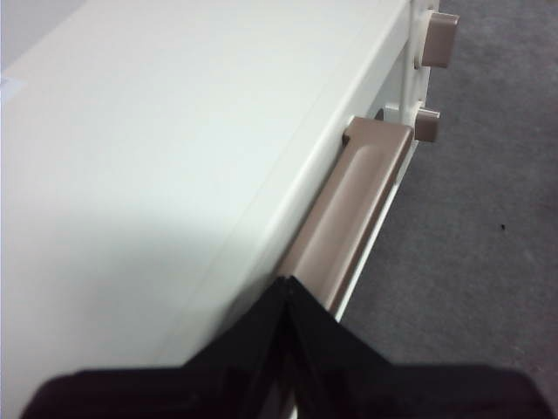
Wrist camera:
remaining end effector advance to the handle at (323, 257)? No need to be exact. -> 2 cm in the pointing direction.
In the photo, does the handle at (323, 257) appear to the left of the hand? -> no
